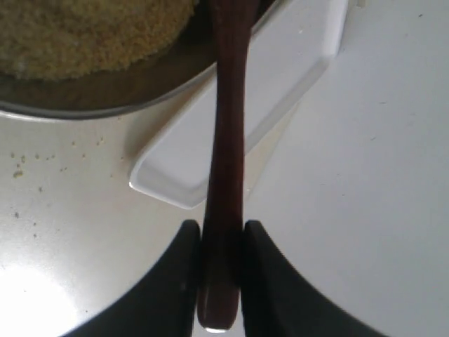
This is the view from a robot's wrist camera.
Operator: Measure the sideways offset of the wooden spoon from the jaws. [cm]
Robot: Right by 0.4 cm
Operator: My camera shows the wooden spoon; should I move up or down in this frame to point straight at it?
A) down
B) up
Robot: B)
